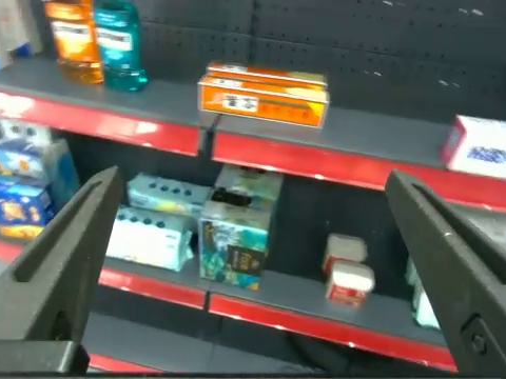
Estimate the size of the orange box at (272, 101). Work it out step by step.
Real size ≈ 18.7 cm
Edge pixels: (199, 90), (325, 109)
Size in the image = √((325 - 199)² + (109 - 90)²) = 127 px
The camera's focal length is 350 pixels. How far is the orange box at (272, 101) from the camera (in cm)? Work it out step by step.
Distance = focal length · real size / size in the image = 350 · 18.7 / 127 = 51.5 cm
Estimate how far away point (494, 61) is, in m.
0.62
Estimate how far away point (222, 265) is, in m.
0.71
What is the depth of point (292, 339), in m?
1.03
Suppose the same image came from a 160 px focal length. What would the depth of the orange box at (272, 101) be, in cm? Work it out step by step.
Distance = focal length · real size / size in the image = 160 · 18.7 / 127 = 23.6 cm
